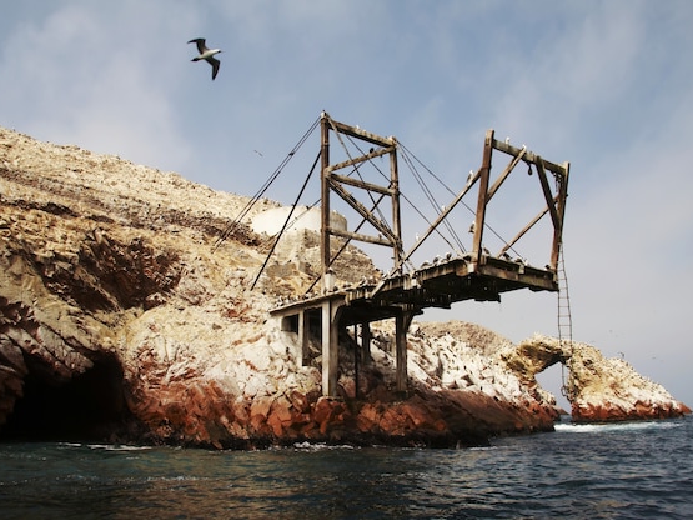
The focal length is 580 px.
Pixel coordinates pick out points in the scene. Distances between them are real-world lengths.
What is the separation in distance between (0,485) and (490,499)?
13.1m

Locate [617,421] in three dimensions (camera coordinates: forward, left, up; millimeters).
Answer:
(55641, -25633, -15308)

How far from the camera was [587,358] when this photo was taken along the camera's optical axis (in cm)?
6060

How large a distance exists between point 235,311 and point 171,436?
9.40 meters

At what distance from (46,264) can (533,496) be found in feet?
81.9

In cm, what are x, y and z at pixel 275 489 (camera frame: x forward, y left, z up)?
(1590, 195, -626)

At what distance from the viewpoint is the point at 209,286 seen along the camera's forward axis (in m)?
35.9

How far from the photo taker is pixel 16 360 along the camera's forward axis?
25.4 m

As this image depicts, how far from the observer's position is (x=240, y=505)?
45.5 feet

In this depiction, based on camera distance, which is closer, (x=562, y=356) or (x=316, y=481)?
(x=316, y=481)

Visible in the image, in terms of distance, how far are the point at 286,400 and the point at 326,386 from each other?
2.47 meters

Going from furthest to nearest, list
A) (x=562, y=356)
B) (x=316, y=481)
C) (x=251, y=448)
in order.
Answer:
(x=562, y=356) > (x=251, y=448) > (x=316, y=481)

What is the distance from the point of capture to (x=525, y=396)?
46.0 metres

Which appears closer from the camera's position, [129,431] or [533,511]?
[533,511]

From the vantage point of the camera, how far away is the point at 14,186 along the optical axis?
36973 millimetres

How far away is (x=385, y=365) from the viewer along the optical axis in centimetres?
3542

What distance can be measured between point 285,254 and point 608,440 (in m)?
29.6

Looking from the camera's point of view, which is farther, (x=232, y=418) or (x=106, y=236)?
(x=106, y=236)

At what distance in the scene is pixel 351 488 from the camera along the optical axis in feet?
53.4

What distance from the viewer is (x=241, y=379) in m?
29.0

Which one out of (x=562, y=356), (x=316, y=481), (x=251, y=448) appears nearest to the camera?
(x=316, y=481)

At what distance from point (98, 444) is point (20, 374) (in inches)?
199

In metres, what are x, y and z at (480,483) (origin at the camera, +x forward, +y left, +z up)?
(17.66, -4.03, -6.72)
